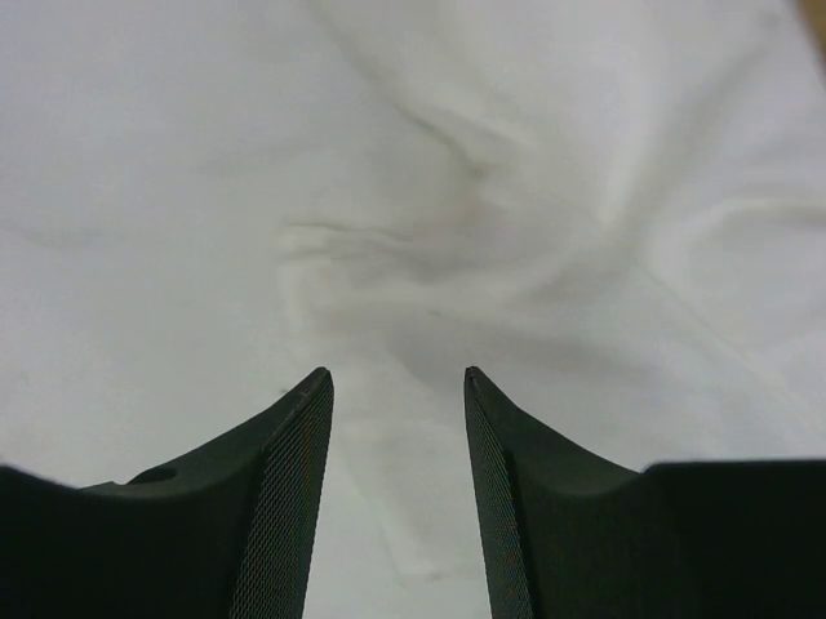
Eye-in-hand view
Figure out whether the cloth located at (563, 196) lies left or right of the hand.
Pretty sure it's right.
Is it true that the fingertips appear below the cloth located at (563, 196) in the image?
Yes.
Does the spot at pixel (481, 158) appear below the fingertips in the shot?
No.
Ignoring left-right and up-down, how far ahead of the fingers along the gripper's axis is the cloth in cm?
It's 5.9 cm.
